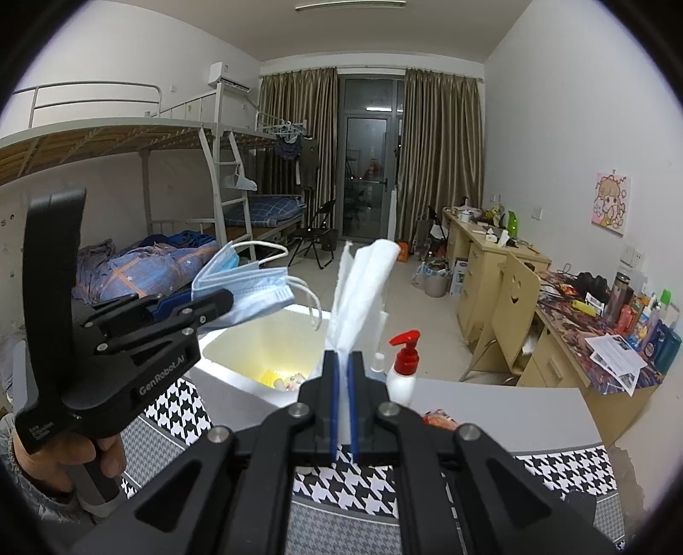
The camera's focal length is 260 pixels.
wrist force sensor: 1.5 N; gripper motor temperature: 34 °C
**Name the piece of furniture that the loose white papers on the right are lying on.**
the desk on the right

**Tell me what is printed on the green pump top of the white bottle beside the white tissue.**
The pump top of that white bottle is red, not green, and no print can be made out on it.

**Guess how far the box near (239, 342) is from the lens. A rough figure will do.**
0.4 m

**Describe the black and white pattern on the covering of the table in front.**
It has a houndstooth pattern in black and white.

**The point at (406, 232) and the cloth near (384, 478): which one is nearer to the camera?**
the cloth near (384, 478)

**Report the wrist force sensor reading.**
The wrist force sensor reads 1.5 N.

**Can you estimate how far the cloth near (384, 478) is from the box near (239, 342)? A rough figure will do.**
0.3 m

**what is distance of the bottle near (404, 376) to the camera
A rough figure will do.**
0.3 m

